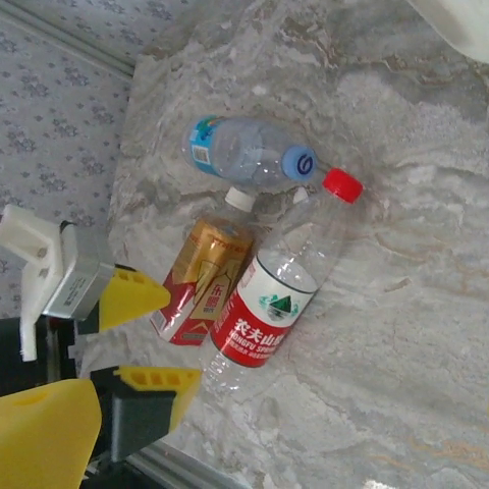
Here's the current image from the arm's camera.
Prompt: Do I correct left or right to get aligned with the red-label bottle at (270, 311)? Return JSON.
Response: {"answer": "left"}

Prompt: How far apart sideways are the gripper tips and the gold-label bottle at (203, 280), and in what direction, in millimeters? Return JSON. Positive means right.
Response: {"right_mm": -91}

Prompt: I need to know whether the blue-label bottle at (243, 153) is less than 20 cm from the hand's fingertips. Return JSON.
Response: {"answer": false}

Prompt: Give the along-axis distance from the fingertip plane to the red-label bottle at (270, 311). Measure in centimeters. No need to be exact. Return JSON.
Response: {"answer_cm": 21}

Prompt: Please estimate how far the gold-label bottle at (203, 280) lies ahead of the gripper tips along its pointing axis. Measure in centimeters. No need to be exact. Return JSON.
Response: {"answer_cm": 29}

